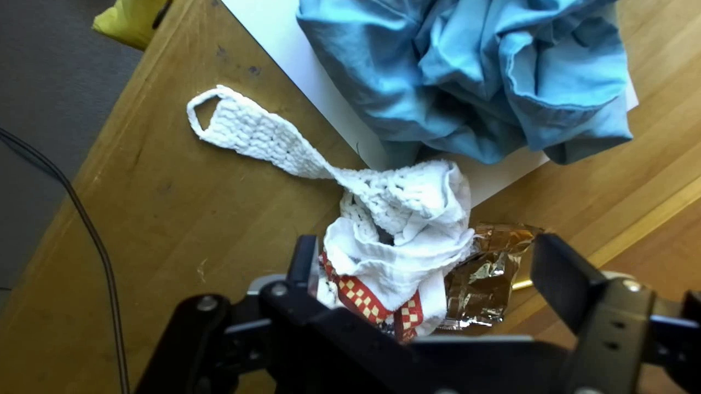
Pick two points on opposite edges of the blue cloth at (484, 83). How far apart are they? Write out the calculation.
Physical size ~ 17.2 cm
Endpoints: (333, 83), (631, 83)
Size in the image = 631 - 333 = 298 px
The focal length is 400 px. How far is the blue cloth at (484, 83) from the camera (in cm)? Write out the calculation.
Depth = focal length * physical size / size in the image = 400 * 17.2 / 298 = 23.1 cm
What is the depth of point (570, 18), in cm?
20.9
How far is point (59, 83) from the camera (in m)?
1.050
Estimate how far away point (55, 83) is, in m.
1.049
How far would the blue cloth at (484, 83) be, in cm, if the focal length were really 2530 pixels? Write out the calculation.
Depth = focal length * physical size / size in the image = 2530 * 17.2 / 298 = 146.0 cm
